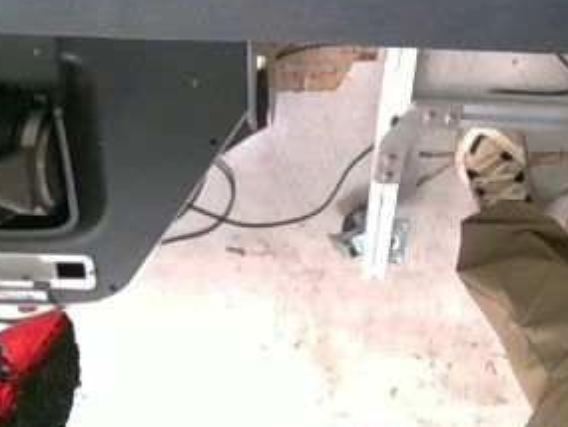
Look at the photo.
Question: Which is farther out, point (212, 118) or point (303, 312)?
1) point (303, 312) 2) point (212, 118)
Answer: 1

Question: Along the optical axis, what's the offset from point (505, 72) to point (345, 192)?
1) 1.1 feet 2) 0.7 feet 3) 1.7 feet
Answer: 2

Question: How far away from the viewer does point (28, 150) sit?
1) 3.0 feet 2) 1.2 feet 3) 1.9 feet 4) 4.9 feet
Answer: 1

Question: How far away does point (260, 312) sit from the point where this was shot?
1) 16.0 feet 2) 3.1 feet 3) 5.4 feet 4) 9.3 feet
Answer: 3

